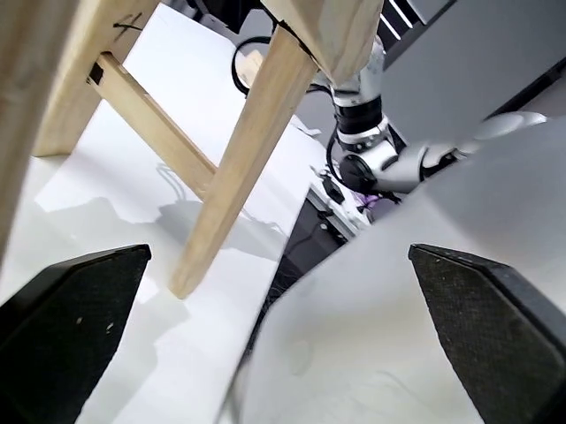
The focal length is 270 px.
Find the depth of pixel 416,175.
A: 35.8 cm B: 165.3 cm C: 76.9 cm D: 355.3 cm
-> A
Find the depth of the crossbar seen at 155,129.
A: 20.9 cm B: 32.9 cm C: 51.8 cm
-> A
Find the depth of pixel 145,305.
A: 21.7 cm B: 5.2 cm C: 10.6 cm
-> A
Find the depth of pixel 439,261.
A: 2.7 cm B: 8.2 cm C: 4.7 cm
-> B
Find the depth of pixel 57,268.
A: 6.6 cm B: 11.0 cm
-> A
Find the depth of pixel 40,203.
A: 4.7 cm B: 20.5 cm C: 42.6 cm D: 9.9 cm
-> B
